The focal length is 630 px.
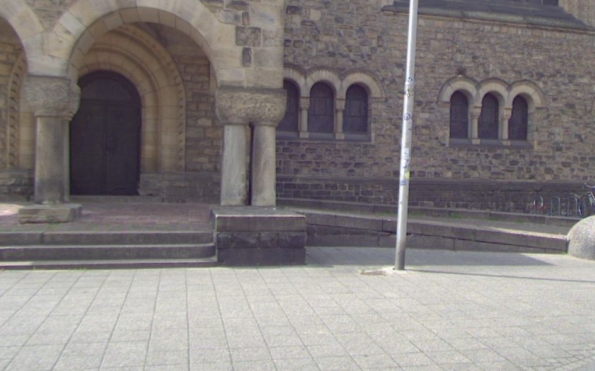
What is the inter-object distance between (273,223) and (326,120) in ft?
32.2

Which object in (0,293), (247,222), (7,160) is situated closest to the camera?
(0,293)

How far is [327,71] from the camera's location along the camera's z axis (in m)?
17.5

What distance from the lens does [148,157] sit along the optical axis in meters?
15.5

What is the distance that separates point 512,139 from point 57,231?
1420 cm

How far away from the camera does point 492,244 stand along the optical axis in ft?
34.3

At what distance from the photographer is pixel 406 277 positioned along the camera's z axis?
771cm

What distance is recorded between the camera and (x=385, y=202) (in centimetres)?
1585

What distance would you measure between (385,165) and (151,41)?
7090mm

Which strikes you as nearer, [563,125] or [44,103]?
[44,103]

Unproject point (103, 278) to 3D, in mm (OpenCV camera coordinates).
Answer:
(-2167, 1016, 7324)

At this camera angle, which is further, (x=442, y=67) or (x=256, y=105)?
(x=442, y=67)

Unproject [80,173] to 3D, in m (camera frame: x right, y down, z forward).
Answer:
(-5.20, -0.28, 15.79)

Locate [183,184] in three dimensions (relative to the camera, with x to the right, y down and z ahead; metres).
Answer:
(-2.66, -0.02, 15.13)

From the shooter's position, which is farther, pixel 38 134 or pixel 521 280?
pixel 38 134

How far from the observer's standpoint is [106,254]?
8.41m

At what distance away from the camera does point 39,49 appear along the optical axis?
9558mm

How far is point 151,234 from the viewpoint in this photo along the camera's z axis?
876 centimetres

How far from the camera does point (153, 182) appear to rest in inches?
602

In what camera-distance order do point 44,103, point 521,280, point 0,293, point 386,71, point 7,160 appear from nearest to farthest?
point 0,293, point 521,280, point 44,103, point 7,160, point 386,71

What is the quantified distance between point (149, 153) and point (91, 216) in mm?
5489

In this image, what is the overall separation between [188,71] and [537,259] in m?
9.32

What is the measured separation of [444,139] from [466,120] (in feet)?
3.69
